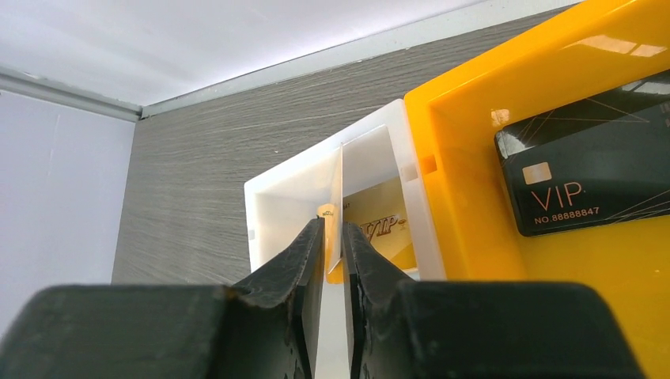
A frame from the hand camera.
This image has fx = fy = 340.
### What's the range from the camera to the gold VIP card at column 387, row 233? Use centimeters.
Roughly 20.1 cm.

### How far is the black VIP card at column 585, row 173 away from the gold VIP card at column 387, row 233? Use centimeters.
Roughly 10.0 cm.

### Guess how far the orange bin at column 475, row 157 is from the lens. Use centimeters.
Roughly 16.0 cm.

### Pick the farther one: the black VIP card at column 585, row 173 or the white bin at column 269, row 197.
The white bin.

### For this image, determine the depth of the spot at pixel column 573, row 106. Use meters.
Roughly 0.151 m.

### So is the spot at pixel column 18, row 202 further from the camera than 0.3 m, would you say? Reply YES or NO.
YES.

